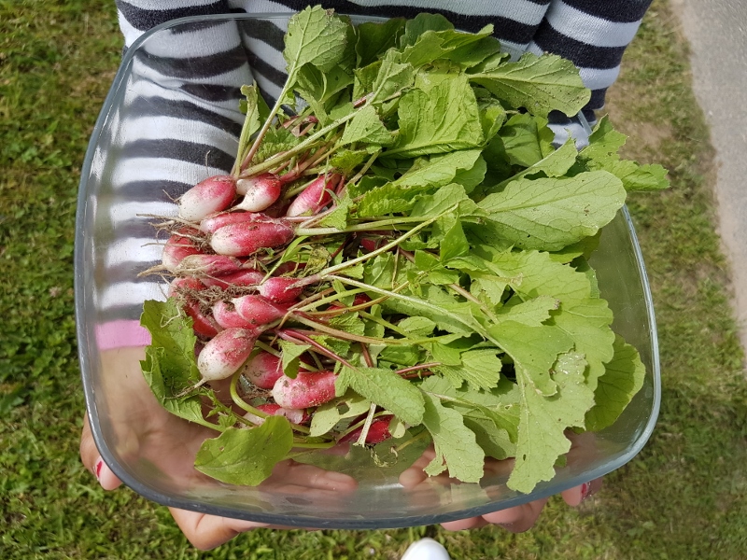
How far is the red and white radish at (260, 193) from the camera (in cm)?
39.3
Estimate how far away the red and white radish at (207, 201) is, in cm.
40.4
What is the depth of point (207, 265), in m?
0.390
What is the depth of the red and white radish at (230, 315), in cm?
38.7
